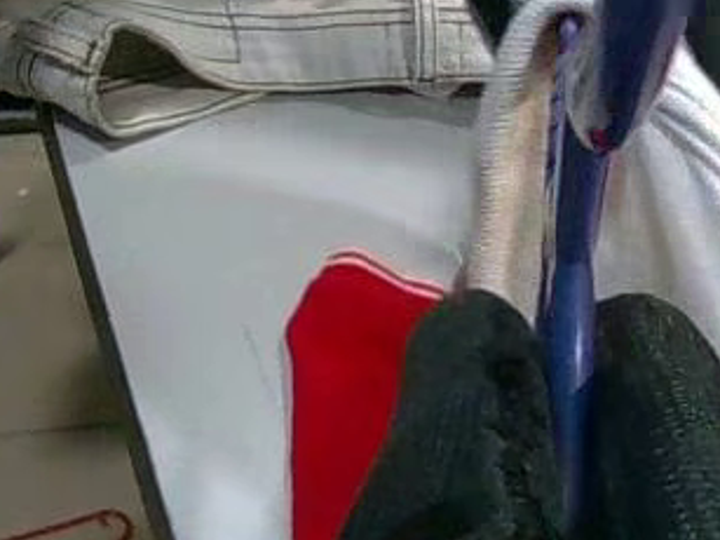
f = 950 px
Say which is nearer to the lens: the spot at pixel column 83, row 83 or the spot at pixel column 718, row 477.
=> The spot at pixel column 718, row 477
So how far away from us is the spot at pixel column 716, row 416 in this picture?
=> Approximately 69 mm
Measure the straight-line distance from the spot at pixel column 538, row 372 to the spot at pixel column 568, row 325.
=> Approximately 7 mm
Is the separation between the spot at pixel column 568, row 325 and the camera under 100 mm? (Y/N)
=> Y
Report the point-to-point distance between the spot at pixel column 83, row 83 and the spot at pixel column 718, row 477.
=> Approximately 345 mm
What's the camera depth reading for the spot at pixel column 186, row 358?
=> Approximately 308 mm
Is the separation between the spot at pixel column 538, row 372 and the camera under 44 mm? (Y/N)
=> N
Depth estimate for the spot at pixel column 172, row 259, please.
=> Approximately 343 mm
